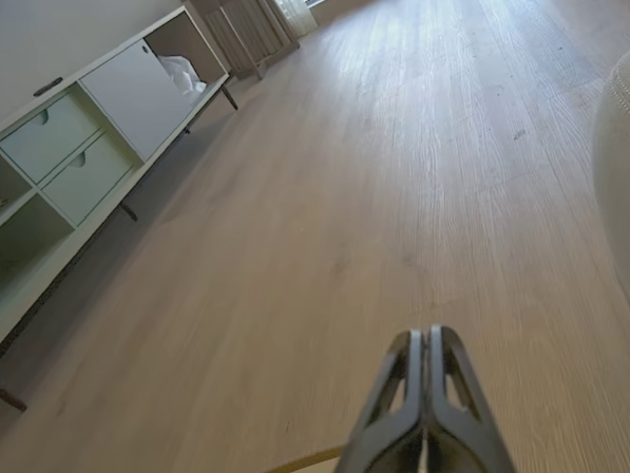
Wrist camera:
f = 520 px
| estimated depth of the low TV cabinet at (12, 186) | 1.570 m |
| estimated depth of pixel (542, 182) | 0.909 m |
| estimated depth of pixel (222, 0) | 2.912 m |
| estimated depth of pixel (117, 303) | 1.572 m |
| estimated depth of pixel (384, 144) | 1.427 m |
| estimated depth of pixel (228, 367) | 1.018 m |
